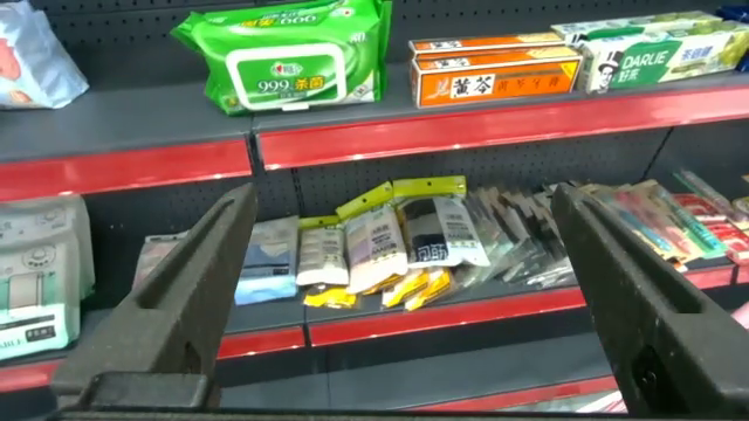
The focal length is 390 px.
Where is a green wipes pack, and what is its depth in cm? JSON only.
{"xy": [295, 54], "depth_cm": 38.0}
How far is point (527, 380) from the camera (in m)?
0.992
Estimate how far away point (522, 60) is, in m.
0.420
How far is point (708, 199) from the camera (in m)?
0.932
